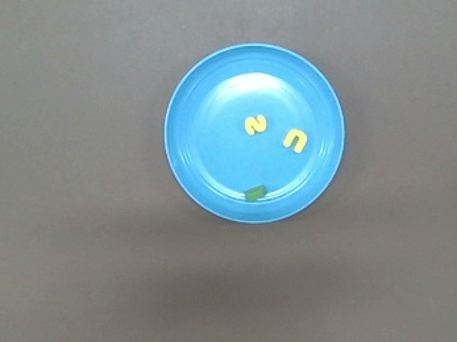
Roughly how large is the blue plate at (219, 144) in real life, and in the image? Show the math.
Physical span ≈ 19.9 cm
Opposite edges: (163, 133), (345, 133)
Apparent span = 345 − 163 = 182 px
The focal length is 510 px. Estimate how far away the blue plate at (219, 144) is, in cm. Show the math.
Depth = focal length × physical span / apparent span = 510 × 19.9 / 182 = 55.8 cm
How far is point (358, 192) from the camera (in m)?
0.60
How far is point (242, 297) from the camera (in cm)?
61.9
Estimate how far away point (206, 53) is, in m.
0.57
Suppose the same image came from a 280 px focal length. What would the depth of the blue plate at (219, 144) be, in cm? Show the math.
Depth = focal length × physical span / apparent span = 280 × 19.9 / 182 = 30.6 cm
